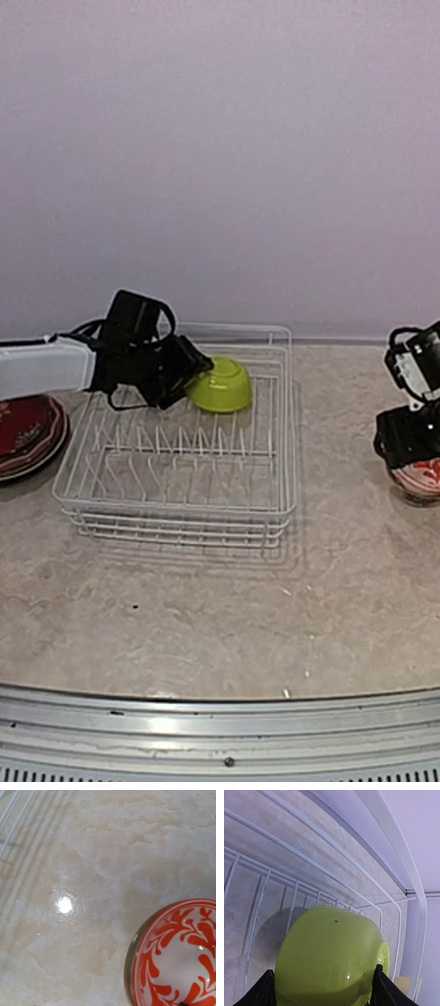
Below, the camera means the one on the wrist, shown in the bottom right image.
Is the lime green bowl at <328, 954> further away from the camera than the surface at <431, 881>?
no
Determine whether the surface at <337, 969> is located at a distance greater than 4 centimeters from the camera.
yes
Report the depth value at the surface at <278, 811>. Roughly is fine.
approximately 15 centimeters
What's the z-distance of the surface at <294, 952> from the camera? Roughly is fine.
approximately 8 centimeters
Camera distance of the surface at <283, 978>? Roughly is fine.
approximately 8 centimeters
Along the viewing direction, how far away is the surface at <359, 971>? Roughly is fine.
approximately 8 centimeters
